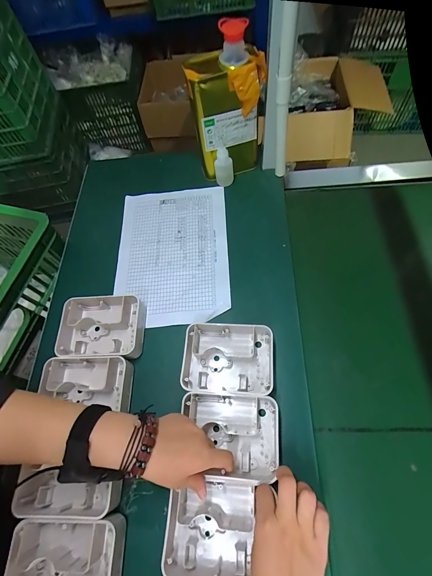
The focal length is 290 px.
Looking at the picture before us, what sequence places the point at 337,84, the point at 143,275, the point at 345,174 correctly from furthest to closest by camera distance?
the point at 337,84 > the point at 345,174 > the point at 143,275

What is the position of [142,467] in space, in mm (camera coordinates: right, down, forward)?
(-73, 178, 288)

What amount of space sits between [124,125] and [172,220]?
1.273 metres

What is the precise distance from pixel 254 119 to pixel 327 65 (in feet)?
3.466

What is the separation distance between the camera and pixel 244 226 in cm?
56.3

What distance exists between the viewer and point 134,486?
39.5 centimetres

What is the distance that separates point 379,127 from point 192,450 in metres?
1.755

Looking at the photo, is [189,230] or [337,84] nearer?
[189,230]

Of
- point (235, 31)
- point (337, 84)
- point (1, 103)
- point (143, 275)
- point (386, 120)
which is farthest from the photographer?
point (386, 120)

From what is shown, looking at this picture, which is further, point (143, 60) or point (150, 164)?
point (143, 60)

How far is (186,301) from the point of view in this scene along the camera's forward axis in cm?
50.2

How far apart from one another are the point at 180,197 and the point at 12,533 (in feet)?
1.864

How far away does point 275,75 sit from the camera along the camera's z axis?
1.410 ft

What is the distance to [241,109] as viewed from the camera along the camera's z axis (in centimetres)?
47.9

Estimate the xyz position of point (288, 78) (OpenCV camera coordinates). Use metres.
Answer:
(0.107, -0.312, 0.432)

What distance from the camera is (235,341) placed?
463 mm

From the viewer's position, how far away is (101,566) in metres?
0.359

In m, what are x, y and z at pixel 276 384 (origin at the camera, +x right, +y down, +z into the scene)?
(0.089, 0.143, 0.431)

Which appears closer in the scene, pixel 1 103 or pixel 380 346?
pixel 380 346

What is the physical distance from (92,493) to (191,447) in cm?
17.7

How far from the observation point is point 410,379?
1.391 ft

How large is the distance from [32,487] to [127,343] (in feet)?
0.728

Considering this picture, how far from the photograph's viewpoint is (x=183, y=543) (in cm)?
35.6
